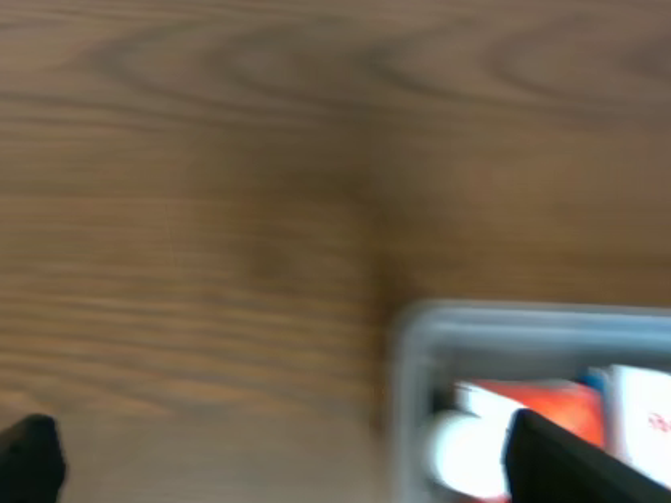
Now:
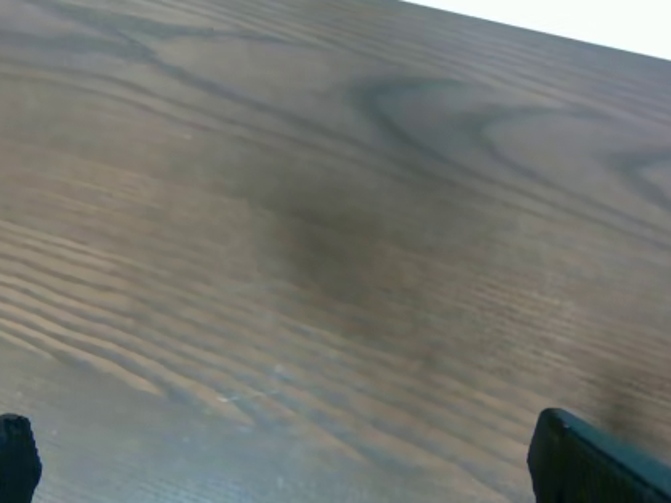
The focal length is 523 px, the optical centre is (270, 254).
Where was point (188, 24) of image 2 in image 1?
out of view
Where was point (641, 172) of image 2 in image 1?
[384, 64]
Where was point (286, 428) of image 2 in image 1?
[86, 405]
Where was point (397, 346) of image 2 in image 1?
[180, 293]
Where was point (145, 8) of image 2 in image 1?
out of view
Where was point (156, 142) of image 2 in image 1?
out of view
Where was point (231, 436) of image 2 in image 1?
hidden
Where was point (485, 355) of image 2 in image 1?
[267, 278]
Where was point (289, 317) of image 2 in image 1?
[69, 296]
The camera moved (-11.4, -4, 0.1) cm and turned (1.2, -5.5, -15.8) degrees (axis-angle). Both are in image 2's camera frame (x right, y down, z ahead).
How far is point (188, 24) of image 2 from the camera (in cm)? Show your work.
Same point in image 1: out of view, so can't triangulate
Depth ≈ 42.7 cm
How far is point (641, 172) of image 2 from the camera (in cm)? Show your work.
Same point in image 1: (384, 64)
Lens distortion: small
With the camera's turn undone = (384, 64) rotated by (-1.2, 5.5, 15.8) degrees = (484, 117)
Shift in x = 484 - 641 = -157 px
Pixels from centre = 484 - 270 = 214 px
Depth = (focal length · move right - pixels from centre · move ahead) / shift = (523 · (-11.4) - 214 · 0.1) / (-157) = (-5962.2 - 21.4) / (-157) = -5983.6 / (-157) = 38.1 cm
